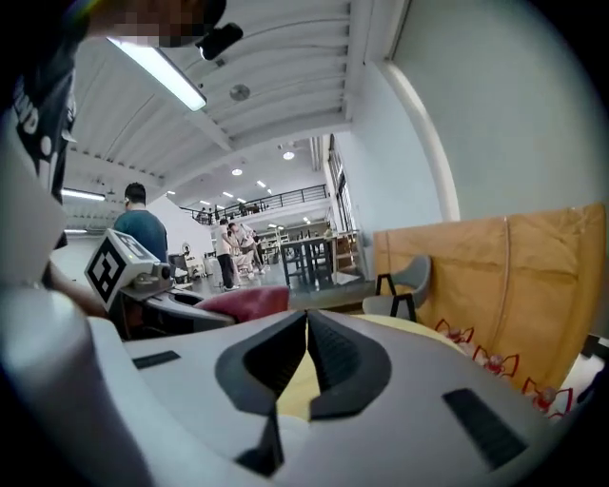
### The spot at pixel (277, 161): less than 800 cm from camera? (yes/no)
Yes

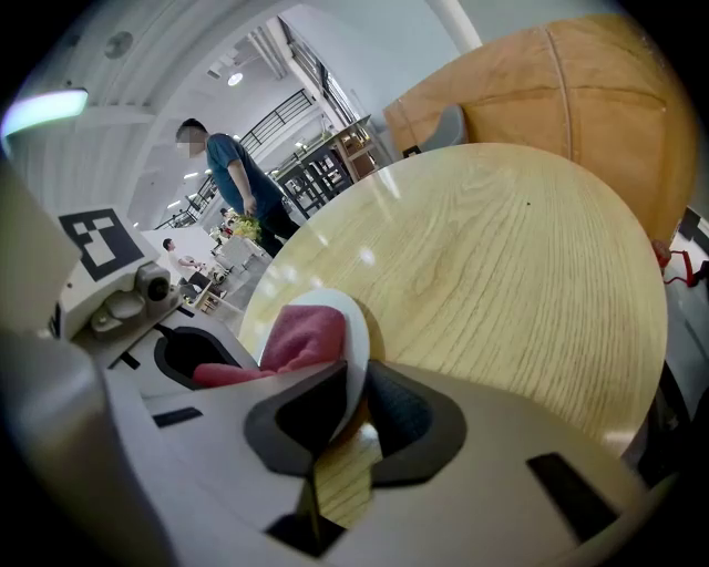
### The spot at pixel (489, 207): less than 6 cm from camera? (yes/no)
No

